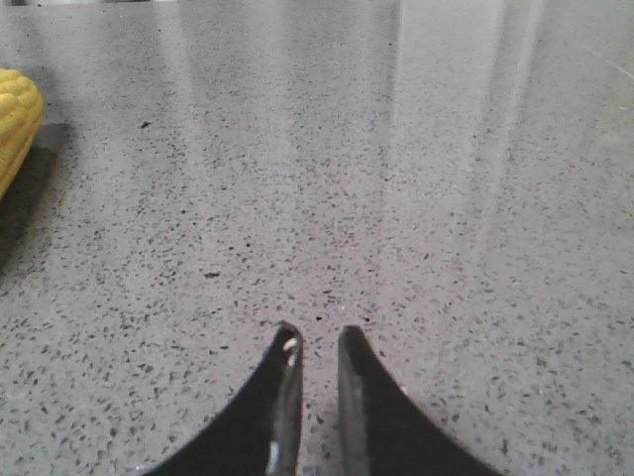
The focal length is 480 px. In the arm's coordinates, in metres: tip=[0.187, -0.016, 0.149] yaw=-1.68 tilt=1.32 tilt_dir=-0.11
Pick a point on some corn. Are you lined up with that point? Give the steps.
Corn: pixel (15, 123)
Going straight down, the gripper lands at: (326, 444)
Error right in the picture ~ -0.146 m
Error up in the picture ~ 0.149 m
Picture right, in the arm's axes = (cos(yaw), sin(yaw)) = (cos(-1.68), sin(-1.68)) = (-0.109, -0.994)
Picture up, in the arm's axes = (-sin(yaw), cos(yaw)) = (0.994, -0.109)
Move = error right * picture right + error up * picture up = -0.146 * (-0.109, -0.994) + 0.149 * (0.994, -0.109) = (0.164, 0.129) m
Target = tip + move = (0.187, -0.016) + (0.164, 0.129) = (0.351, 0.113) m
Length of the move = sqrt(0.164**2 + 0.129**2) = 0.209 m
Lined up (within 0.02 m)? 0.209 >= 0.02, so no
